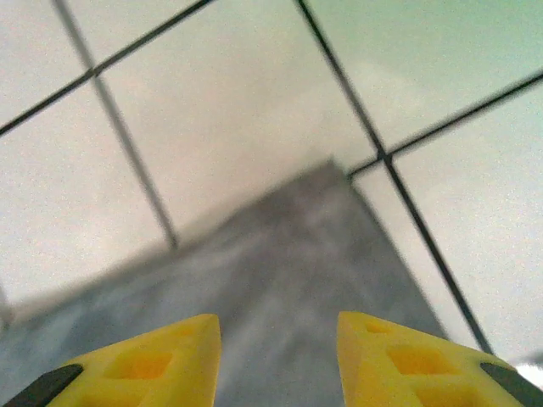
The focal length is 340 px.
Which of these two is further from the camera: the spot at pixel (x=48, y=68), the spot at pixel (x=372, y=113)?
That's the spot at pixel (x=48, y=68).
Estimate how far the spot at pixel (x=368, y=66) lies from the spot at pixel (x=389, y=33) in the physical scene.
Roughly 0.6in.
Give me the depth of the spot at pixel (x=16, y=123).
The spot at pixel (x=16, y=123) sits about 6.6in away.
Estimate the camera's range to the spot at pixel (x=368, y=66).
It's about 5.5in away.
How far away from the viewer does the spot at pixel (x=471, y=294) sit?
5.4in from the camera.
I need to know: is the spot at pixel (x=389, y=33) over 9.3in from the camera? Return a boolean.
False
